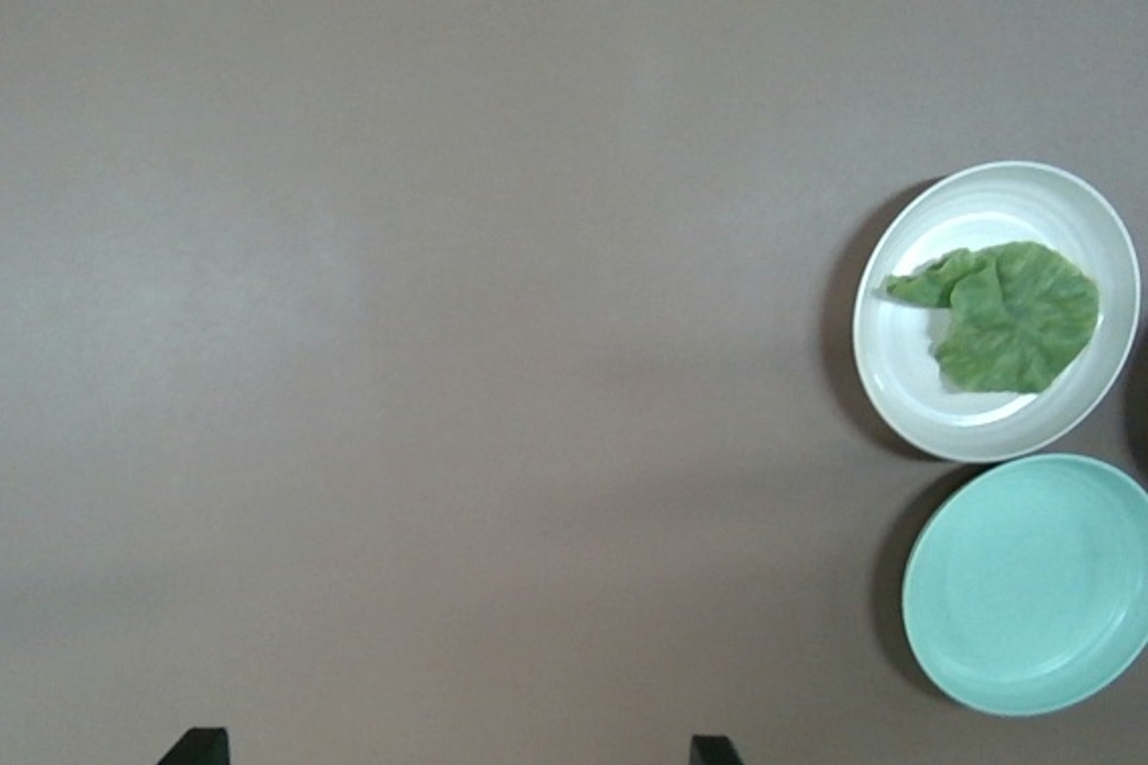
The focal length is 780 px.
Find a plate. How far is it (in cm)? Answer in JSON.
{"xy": [1001, 202], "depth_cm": 52.4}
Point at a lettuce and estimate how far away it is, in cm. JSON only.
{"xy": [1024, 307], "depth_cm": 53.3}
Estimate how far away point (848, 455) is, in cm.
56.1
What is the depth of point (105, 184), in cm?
50.3
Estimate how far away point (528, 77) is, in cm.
50.3
